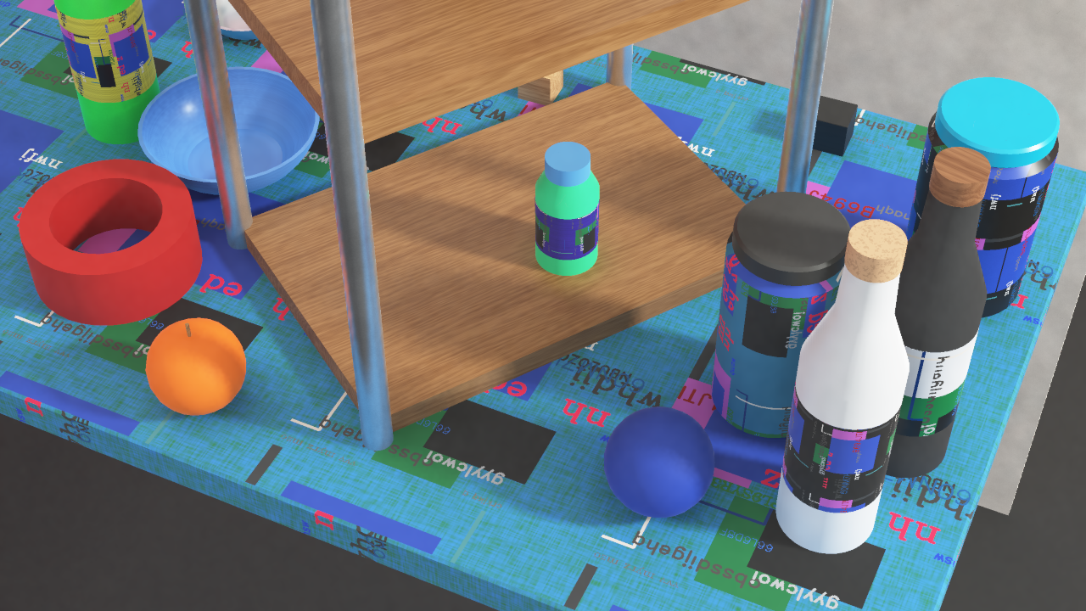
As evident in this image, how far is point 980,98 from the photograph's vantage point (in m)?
1.083

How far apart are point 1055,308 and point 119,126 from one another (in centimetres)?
93.9

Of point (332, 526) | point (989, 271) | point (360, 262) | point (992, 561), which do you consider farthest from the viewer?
point (992, 561)

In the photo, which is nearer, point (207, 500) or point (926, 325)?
point (926, 325)

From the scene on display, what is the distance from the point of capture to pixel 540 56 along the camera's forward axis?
0.944 meters

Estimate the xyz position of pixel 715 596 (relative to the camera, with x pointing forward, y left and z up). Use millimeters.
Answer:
(1000, -101, -171)

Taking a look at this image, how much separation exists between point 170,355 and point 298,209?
0.188m

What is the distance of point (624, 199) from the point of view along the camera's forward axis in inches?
47.84

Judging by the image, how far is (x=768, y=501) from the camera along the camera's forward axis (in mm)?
1048

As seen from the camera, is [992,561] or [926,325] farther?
[992,561]

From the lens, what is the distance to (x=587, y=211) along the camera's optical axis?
1.125m

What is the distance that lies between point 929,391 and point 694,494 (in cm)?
15.1

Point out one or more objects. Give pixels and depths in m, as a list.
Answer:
- bowl [260,126]: 1.288 m

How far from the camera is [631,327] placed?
115.1cm

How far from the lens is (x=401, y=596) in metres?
1.853

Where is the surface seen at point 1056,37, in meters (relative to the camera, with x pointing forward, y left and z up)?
(1.495, -0.450, 0.234)

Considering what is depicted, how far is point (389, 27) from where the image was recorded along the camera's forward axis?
0.959 metres

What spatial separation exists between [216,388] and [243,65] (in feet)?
1.230
